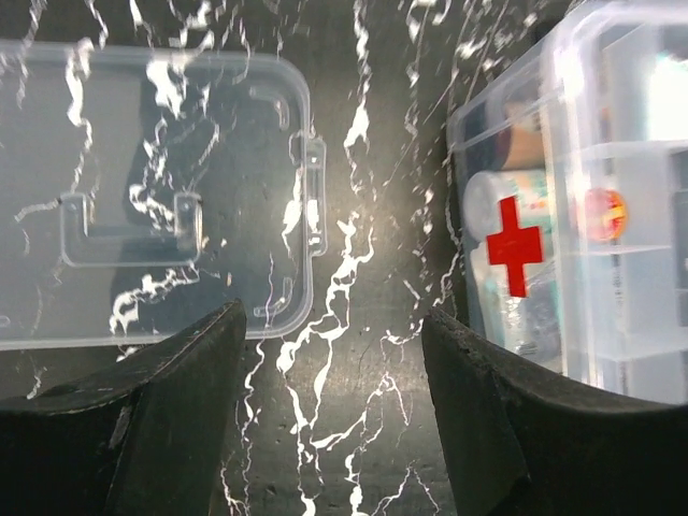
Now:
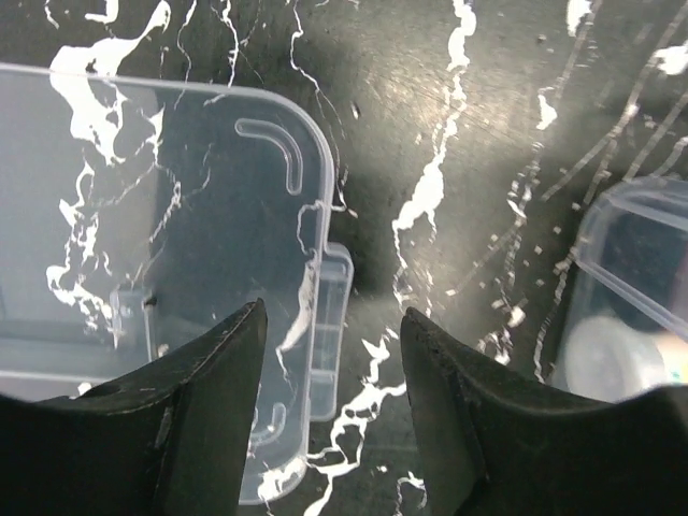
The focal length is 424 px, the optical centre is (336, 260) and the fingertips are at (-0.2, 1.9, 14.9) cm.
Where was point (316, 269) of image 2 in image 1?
[303, 173]
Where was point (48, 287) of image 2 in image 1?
[130, 200]
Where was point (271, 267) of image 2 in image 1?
[275, 175]
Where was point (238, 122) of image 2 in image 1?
[250, 89]
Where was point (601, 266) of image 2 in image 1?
[465, 141]
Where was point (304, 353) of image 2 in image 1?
[301, 234]
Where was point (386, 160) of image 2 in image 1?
[334, 106]
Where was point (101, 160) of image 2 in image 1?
[172, 117]
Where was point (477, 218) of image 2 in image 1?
[391, 136]
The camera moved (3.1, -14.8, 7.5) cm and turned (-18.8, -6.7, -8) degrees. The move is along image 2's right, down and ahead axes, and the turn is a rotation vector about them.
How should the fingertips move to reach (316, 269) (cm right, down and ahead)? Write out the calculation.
Same point in image 1: (303, 173)
Lens distortion: small
Corrected for the turn = (303, 173) rotated by (18.8, 6.7, 8) degrees = (377, 11)
Shift in y = 11 - 269 = -258 px
Pixels from centre = 11 - 260 = -249 px
Depth = (focal length * move down - pixels from centre * move ahead) / shift = (424 * (-14.8) - (-249) * 7.5) / (-258) = (-6275.2 - (-1867.5)) / (-258) = -4407.7 / (-258) = 17.1 cm
Right of the camera = (x - centre x) * depth / focal length = (316 - 336) * 17.1 / 424 = -0.8 cm
Down from the camera = (y - centre y) * depth / focal length = (269 - 260) * 17.1 / 424 = 0.4 cm
From the fingertips = (right, down, depth) - fingertips = (-0.8, 0.4, 17.1) - (-0.2, 1.9, 14.9) = (-0.6, -1.5, 2.2) cm
Would closing now pinch that exact spot? no
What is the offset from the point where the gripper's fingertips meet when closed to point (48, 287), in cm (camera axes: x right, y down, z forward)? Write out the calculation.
Same point in image 1: (130, 200)
Lens distortion: small
Corrected for the turn = (130, 200) rotated by (18.8, 6.7, 8) degrees = (189, 25)
Shift in y = 25 - 287 = -262 px
Pixels from centre = 25 - 260 = -235 px
Depth = (focal length * move down - pixels from centre * move ahead) / shift = (424 * (-14.8) - (-235) * 7.5) / (-262) = (-6275.2 - (-1762.5)) / (-262) = -4512.7 / (-262) = 17.2 cm
Right of the camera = (x - centre x) * depth / focal length = (48 - 336) * 17.2 / 424 = -11.7 cm
Down from the camera = (y - centre y) * depth / focal length = (287 - 260) * 17.2 / 424 = 1.1 cm
From the fingertips = (right, down, depth) - fingertips = (-11.7, 1.1, 17.2) - (-0.2, 1.9, 14.9) = (-11.5, -0.8, 2.3) cm
Would closing now pinch that exact spot? no
